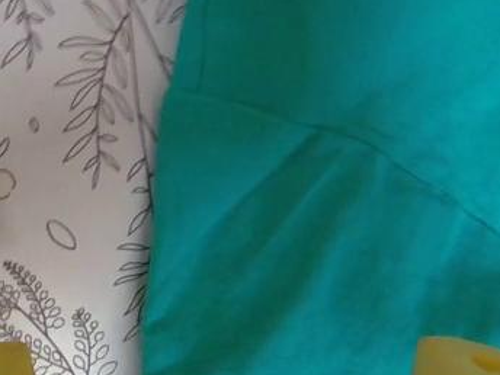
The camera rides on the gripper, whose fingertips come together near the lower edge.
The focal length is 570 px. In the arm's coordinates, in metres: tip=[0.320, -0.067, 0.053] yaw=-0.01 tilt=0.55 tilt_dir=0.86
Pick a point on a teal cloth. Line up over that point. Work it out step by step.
Teal cloth: pixel (416, 138)
Where the gripper would land: (163, 306)
Error right in the image ≈ 0.067 m
Error up in the image ≈ 0.037 m
Image right, in the arm's axes = (cos(yaw), sin(yaw)) = (cos(-0.01), sin(-0.01)) = (1.000, -0.010)
Image up, in the arm's axes = (-sin(yaw), cos(yaw)) = (0.010, 1.000)
Move = error right × image right + error up × image up = 0.067 × (1.000, -0.010) + 0.037 × (0.010, 1.000) = (0.067, 0.036) m
Goal = tip + move = (0.320, -0.067) + (0.067, 0.036) = (0.387, -0.031) m
Length of the move = √(0.067² + 0.036²) = 0.076 m
Lined up to begin with (within 0.02 m)? 0.076 ≥ 0.02, so no
